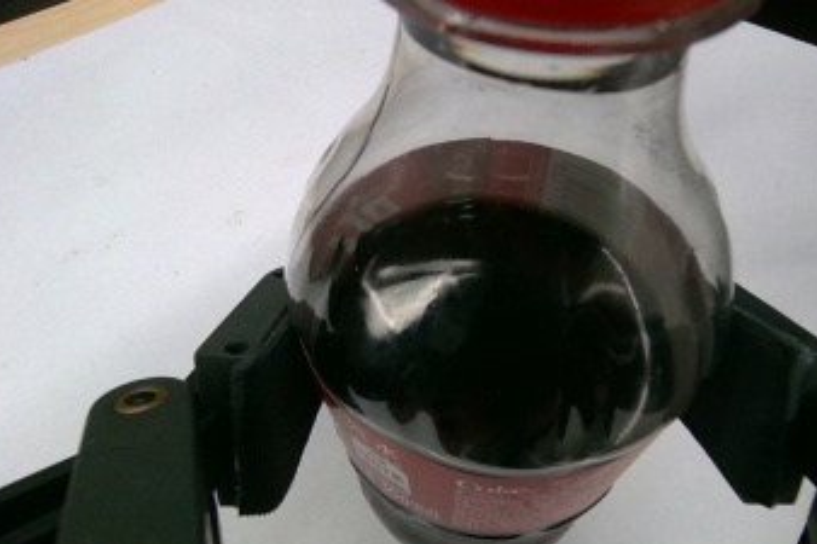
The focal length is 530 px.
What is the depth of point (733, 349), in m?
0.086
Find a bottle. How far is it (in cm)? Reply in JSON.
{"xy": [511, 284], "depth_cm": 6.8}
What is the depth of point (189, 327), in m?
0.230
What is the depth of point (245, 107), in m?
0.319
